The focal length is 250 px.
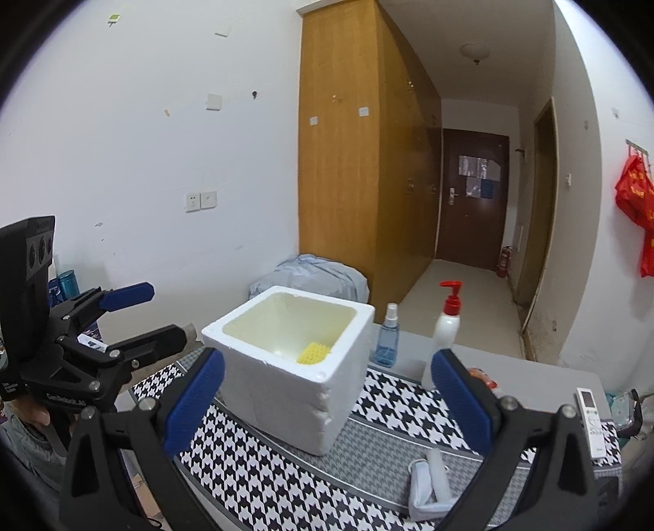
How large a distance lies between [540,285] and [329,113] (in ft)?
6.67

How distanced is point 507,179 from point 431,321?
2.53 m

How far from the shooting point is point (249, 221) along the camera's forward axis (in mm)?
1373

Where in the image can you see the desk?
[544,380]

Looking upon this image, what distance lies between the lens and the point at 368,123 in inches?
49.11

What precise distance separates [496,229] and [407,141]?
7.611ft

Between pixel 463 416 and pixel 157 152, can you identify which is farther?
pixel 157 152

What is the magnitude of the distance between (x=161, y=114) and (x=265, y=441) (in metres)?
1.25

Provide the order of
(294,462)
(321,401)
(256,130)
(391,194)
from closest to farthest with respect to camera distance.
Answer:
(321,401), (294,462), (256,130), (391,194)

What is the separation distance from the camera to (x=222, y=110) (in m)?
1.01

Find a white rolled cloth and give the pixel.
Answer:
[427, 484]

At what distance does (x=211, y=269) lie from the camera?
4.045 feet

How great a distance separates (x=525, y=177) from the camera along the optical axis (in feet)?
7.23

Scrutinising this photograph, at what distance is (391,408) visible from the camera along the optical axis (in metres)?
0.36

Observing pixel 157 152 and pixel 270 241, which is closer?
pixel 157 152

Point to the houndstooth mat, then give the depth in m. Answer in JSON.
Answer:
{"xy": [262, 474], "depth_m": 0.247}

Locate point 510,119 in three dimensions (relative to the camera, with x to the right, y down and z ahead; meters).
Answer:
(2.635, -2.284, 2.316)

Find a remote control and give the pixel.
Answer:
(591,421)

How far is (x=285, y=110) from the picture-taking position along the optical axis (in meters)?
1.36

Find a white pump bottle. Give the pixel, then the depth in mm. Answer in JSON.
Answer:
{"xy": [446, 331], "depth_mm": 353}

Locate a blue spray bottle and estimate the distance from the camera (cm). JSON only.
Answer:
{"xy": [387, 341], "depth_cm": 45.1}

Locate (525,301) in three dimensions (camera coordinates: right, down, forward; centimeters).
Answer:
(219.5, 26.2, 213.5)

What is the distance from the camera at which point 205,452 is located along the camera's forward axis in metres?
0.26
